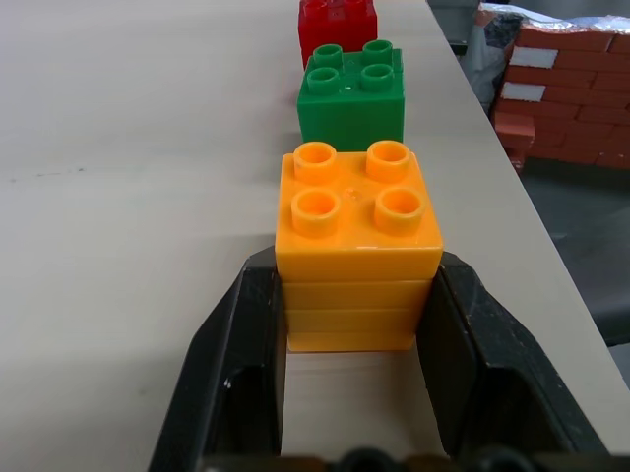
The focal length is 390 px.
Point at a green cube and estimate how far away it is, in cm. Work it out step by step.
Pixel: (350, 100)
Edges: (298, 99), (403, 93)
Size in the image = √((403 − 298)² + (99 − 93)²) = 105 px
True size ≈ 2.8 cm
Distance = focal length × true size ÷ size in the image = 390 × 2.8 ÷ 105 = 10.4 cm
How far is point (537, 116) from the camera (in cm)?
101.7
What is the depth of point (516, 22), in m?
0.908
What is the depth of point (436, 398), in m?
0.082
